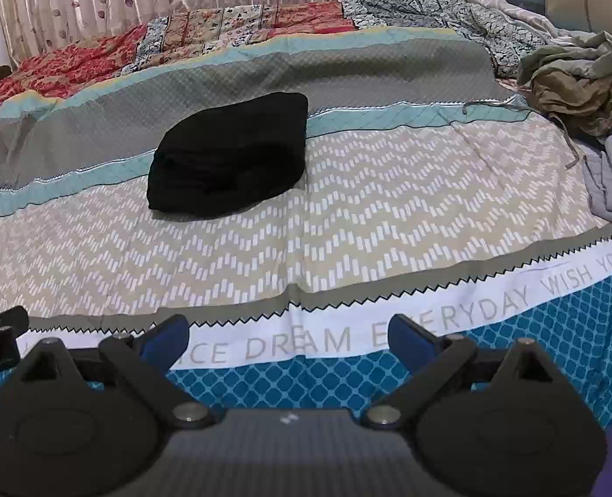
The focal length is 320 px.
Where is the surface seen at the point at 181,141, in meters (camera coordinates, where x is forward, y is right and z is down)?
(0.390, -0.160, -0.139)

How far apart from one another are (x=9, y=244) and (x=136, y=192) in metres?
0.273

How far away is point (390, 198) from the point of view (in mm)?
340

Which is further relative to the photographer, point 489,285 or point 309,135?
point 309,135

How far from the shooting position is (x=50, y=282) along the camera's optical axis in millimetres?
322

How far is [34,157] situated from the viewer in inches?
23.23

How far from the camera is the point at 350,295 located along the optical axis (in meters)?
0.261

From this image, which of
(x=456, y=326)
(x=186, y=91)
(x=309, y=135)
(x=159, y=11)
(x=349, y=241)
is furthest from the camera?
(x=159, y=11)

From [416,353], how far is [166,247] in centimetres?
31.2

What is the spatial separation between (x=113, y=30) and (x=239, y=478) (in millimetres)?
1587

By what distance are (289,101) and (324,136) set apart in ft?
0.243

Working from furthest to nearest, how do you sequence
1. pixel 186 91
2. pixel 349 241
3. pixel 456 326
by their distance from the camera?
pixel 186 91 → pixel 349 241 → pixel 456 326

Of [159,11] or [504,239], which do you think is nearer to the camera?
[504,239]

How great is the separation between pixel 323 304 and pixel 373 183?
0.555 feet

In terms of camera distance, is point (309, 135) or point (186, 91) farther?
point (186, 91)

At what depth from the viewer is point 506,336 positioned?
0.212 metres

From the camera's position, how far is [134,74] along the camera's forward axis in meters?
0.653

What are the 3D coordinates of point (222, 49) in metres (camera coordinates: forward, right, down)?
(0.658, -0.192, -0.471)

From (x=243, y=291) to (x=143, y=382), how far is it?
224 millimetres

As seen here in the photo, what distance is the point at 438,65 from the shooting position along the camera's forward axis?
59.3 cm

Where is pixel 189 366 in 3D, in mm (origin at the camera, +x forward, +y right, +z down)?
(234, -90, 92)

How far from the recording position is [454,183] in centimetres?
34.8

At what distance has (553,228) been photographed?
0.268m
